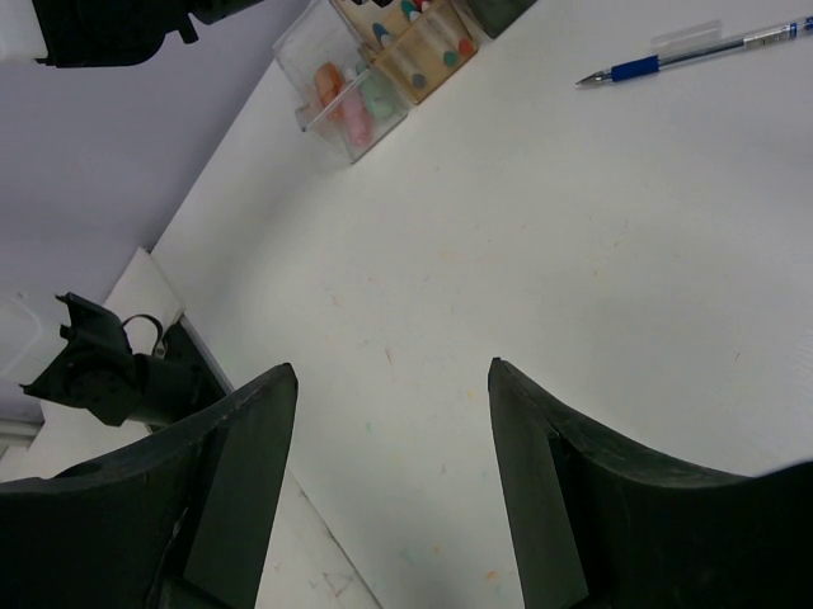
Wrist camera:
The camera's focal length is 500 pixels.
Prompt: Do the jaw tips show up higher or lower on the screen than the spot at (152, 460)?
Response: higher

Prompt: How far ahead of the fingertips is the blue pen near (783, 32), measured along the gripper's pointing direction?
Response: 222 mm

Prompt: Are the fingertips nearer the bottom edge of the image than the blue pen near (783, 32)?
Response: yes

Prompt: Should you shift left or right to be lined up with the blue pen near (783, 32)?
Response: right

